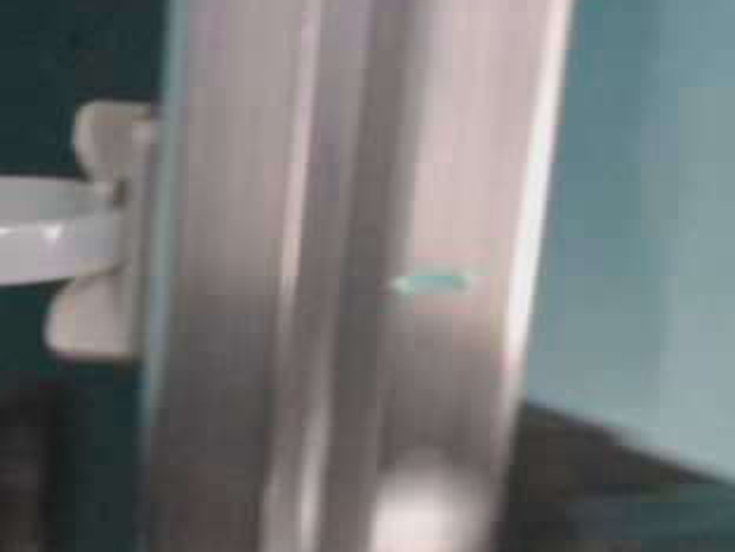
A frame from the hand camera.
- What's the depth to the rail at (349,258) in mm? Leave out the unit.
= 119
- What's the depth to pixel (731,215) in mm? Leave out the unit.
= 163
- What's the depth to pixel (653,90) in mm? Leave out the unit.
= 160
